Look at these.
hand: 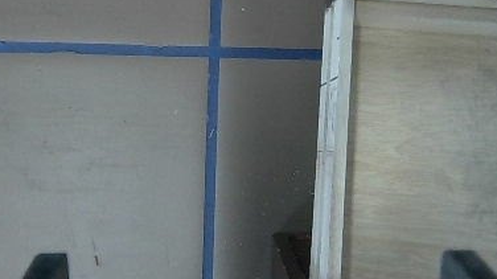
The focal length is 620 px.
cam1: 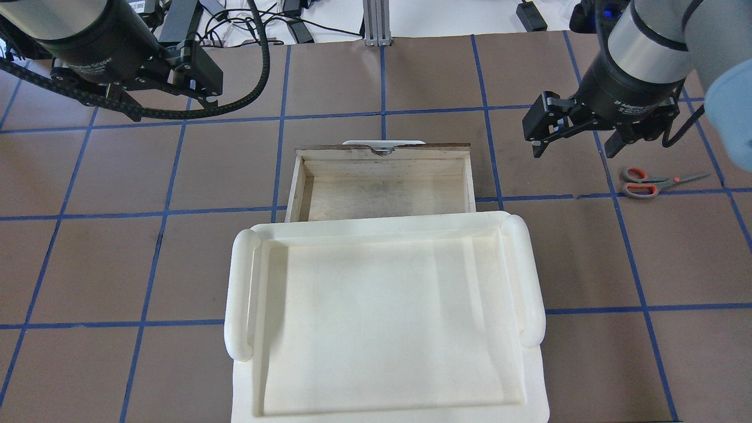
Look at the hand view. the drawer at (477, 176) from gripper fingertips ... 33 centimeters
